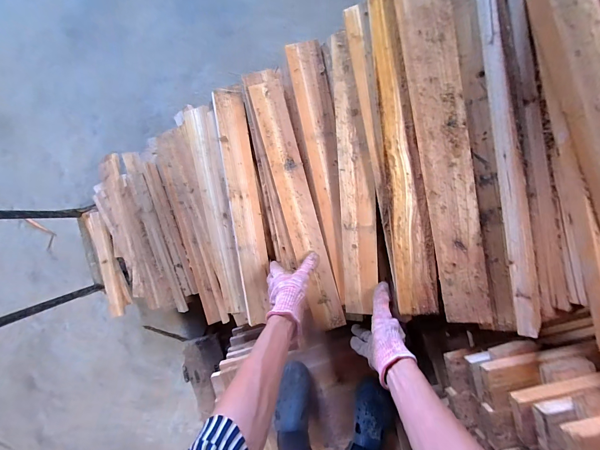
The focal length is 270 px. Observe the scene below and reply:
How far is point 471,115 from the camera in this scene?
37.1 centimetres

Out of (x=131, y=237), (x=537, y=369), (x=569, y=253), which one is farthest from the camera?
(x=131, y=237)

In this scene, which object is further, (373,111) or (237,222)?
(237,222)

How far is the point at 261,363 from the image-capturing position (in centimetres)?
34.2

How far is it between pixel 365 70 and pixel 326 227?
0.27m

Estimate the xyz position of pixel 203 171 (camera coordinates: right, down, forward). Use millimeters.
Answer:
(-231, -128, 647)

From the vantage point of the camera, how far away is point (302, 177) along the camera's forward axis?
0.53m

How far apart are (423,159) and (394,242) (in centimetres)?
13.4

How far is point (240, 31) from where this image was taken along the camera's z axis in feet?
5.20

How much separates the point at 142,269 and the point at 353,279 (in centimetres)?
96.7

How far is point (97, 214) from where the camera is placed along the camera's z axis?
128.3cm

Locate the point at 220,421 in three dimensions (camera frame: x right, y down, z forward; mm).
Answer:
(-80, 199, 272)

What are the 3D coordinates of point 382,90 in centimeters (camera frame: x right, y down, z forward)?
(12.2, -19.9, 39.7)

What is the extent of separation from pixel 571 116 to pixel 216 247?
0.64m

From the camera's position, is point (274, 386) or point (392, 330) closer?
point (274, 386)

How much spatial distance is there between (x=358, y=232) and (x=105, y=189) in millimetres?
1280

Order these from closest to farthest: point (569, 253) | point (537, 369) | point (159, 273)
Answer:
point (569, 253) → point (537, 369) → point (159, 273)

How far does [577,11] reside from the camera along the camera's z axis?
0.28 m

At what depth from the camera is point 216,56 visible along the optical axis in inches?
61.48

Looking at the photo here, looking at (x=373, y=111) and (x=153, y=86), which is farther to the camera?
(x=153, y=86)

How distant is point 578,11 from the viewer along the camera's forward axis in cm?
28.4

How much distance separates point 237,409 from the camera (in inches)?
11.31

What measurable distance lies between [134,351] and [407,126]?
178.1 cm
